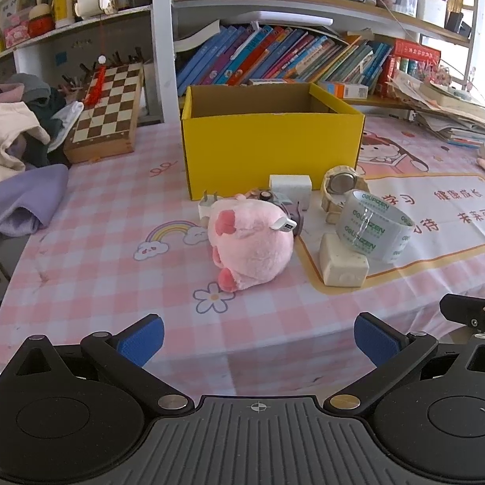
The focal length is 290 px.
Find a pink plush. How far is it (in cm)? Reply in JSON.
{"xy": [251, 252], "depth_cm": 25.4}
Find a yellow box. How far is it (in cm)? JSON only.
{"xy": [244, 134], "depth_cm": 34.4}
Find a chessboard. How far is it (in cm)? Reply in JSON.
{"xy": [104, 128], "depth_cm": 49.0}
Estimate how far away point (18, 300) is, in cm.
25.6
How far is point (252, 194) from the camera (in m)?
0.38
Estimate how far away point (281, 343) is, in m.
0.24
